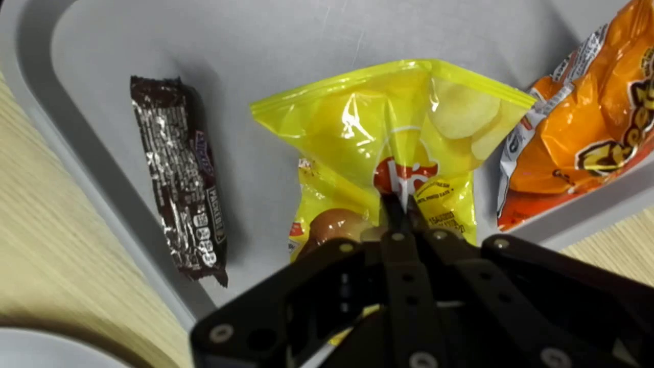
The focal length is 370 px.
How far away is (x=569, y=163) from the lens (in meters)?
0.199

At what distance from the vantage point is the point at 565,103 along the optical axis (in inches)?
7.50

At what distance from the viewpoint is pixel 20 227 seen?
0.255 m

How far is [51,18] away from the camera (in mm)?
220

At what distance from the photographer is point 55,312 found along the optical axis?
0.889 feet

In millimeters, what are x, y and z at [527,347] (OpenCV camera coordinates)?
(38, 32, 72)

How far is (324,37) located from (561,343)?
205 millimetres

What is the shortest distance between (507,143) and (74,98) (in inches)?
10.67

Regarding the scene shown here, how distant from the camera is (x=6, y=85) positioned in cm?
23.4

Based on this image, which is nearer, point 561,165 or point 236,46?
point 561,165

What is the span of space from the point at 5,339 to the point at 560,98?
38.7 cm

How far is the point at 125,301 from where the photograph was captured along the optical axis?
0.271 metres

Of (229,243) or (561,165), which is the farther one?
(229,243)

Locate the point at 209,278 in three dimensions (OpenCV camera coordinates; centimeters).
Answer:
(-8.6, 7.0, 26.5)

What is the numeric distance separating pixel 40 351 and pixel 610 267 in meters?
0.425

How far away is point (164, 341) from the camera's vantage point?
280mm

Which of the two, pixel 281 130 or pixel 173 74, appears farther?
pixel 173 74

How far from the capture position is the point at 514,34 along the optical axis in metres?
0.235

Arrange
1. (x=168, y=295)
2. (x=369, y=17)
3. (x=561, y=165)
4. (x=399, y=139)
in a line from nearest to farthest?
(x=399, y=139) → (x=561, y=165) → (x=369, y=17) → (x=168, y=295)

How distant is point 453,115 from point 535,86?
0.410 ft

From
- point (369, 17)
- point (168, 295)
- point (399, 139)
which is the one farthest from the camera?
point (168, 295)

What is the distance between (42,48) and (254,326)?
235 millimetres

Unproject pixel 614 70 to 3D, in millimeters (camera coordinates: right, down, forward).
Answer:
(146, -56, 192)
